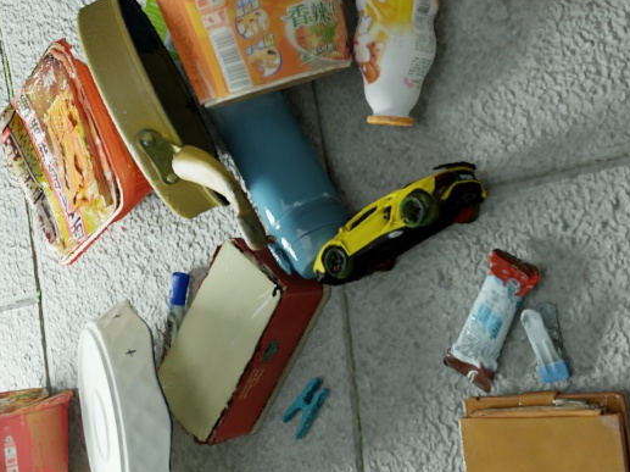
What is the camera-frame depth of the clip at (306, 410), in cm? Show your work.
Edges: (329, 390), (294, 436)
Physical size across the line of sight ≈ 4.8 cm
Size in pixels = √((329 - 294)² + (436 - 390)²) = 58 px
Focal length ≈ 1120 px
Distance = focal length × physical size / size in pixels = 1120 × 4.8 / 58 = 92.7 cm
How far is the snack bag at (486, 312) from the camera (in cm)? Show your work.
Edges: (519, 259), (466, 377)
Physical size across the line of sight ≈ 9.5 cm
Size in pixels = √((519 - 466)² + (377 - 259)²) = 129 px
Distance = focal length × physical size / size in pixels = 1120 × 9.5 / 129 = 82.5 cm
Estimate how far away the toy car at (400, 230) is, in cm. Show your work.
Edges: (314, 274), (479, 179)
Physical size across the line of sight ≈ 14.3 cm
Size in pixels = √((479 - 314)² + (274 - 179)²) = 190 px
Distance = focal length × physical size / size in pixels = 1120 × 14.3 / 190 = 84.3 cm
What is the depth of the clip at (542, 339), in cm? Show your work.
Edges: (535, 308), (558, 383)
Physical size across the line of sight ≈ 5.6 cm
Size in pixels = √((558 - 535)² + (383 - 308)²) = 78 px
Distance = focal length × physical size / size in pixels = 1120 × 5.6 / 78 = 80.4 cm
